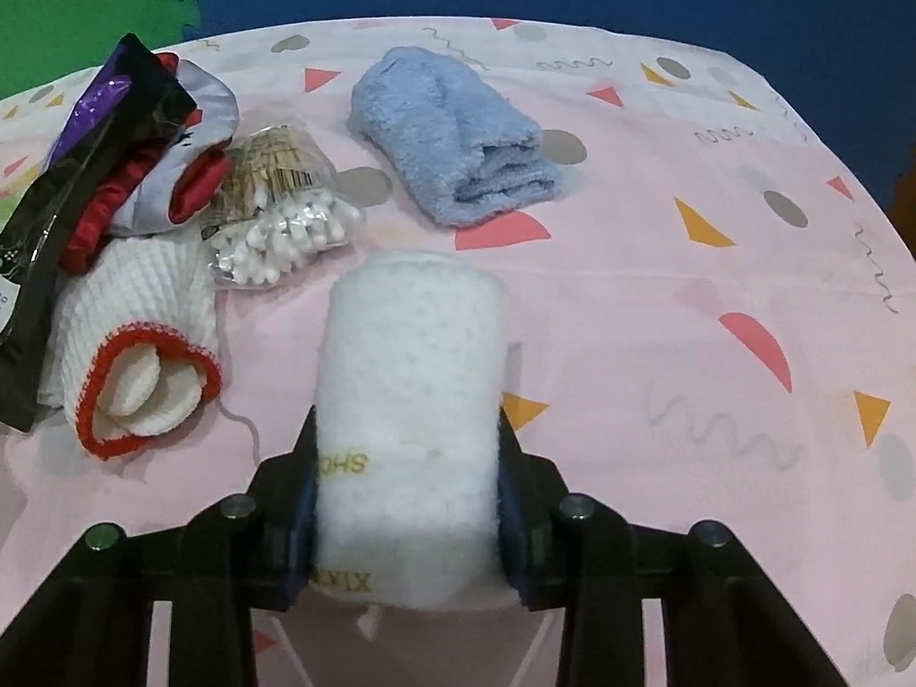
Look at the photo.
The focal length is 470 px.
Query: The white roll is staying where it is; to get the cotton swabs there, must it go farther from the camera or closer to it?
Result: closer
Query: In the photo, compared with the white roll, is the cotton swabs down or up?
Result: up
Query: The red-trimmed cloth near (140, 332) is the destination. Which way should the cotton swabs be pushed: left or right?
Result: left
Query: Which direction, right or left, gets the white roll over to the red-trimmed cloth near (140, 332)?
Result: left
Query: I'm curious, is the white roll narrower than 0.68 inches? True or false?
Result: false
